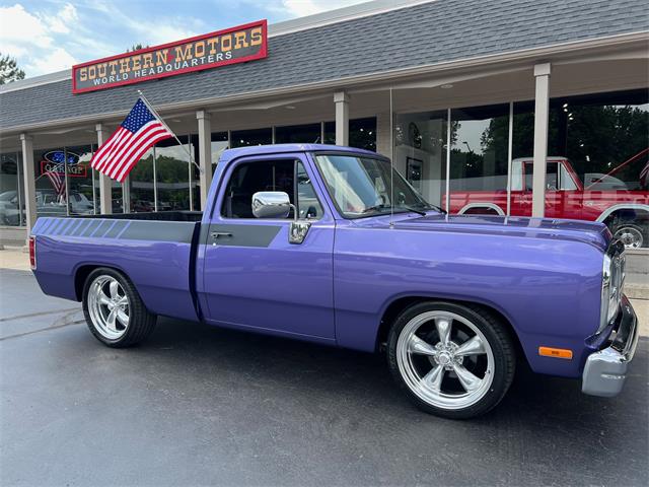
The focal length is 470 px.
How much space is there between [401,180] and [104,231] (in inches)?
117

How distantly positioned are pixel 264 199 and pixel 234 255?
0.62 m

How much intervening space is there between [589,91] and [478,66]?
3.08 m

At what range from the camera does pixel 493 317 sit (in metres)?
3.02

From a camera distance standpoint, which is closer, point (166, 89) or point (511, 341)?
point (511, 341)

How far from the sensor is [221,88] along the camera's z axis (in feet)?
33.4

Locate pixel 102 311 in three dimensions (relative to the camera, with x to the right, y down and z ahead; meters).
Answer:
(-2.35, 0.73, 5.00)

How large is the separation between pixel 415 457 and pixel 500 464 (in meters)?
0.48

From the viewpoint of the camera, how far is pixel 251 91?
31.4 ft

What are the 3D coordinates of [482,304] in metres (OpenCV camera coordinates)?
(1.02, 0.40, 3.04)

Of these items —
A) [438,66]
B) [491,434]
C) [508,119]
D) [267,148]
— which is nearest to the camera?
[491,434]

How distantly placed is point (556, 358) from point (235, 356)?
2911 millimetres

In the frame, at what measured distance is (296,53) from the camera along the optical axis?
9602mm

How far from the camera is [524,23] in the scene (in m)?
7.22

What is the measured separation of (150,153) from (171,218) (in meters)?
10.2

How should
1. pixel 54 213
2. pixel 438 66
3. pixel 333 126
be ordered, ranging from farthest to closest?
pixel 54 213, pixel 333 126, pixel 438 66

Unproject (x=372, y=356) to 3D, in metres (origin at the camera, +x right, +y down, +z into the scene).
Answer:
(0.47, 1.10, 4.60)

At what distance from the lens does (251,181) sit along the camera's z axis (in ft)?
13.4

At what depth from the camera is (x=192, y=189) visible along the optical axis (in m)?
14.3

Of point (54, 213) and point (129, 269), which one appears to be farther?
point (54, 213)

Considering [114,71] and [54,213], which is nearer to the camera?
[114,71]

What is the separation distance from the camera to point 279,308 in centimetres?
367

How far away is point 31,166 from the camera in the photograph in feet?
44.9
